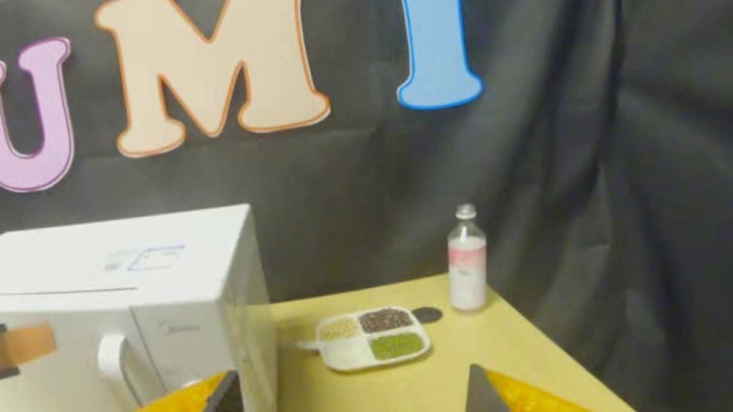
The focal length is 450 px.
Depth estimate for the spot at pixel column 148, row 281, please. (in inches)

I'd say 13.7 in.

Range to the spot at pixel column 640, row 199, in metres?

It's 0.795 m away.

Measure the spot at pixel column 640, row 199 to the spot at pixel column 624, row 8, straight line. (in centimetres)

It's about 47.1 cm.

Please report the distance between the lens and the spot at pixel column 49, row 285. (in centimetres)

Depth: 34.0 cm.

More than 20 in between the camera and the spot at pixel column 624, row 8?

Yes.

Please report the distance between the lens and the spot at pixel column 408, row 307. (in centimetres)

I'd say 72.9 cm.

